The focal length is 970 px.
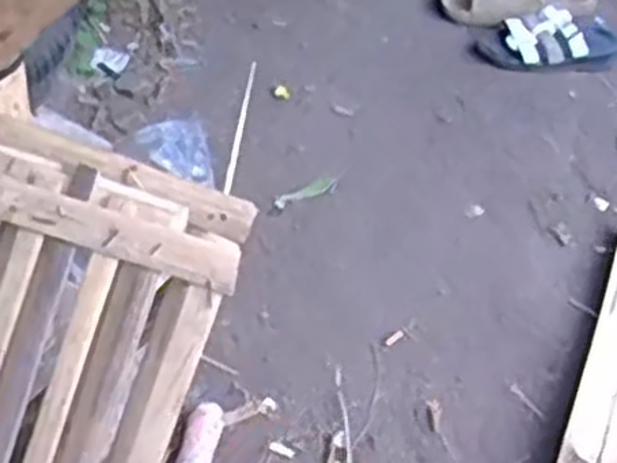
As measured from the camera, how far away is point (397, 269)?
1.224m

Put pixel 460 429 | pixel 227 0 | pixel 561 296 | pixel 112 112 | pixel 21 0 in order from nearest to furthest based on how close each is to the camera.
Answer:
pixel 21 0, pixel 460 429, pixel 561 296, pixel 112 112, pixel 227 0

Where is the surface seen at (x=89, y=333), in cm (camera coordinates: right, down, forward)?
(-15.3, 7.1, 68.5)

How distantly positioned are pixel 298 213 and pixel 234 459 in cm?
37.4

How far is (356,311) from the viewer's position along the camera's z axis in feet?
3.864

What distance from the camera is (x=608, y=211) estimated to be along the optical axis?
1.338 m

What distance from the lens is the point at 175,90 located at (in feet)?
4.715

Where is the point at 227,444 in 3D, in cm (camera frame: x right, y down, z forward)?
(-8.4, 22.2, 101.8)

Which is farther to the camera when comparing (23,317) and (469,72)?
(469,72)

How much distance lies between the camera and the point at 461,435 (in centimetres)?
106.1

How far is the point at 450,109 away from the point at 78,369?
0.868 metres

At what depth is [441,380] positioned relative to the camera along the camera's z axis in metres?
1.113

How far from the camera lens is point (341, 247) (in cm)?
124.2

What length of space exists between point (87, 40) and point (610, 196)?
782 mm

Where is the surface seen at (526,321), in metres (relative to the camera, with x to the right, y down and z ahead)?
(0.265, 0.109, 1.181)

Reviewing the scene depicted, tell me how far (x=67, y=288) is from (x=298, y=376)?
1.536ft

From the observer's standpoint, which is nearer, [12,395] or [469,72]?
[12,395]

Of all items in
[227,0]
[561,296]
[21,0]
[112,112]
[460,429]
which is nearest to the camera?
[21,0]

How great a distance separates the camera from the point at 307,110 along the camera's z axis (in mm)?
1403

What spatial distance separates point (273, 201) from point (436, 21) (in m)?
0.485

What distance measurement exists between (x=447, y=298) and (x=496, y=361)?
10.4 cm

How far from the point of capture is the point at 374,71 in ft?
4.774

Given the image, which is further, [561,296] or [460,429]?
[561,296]
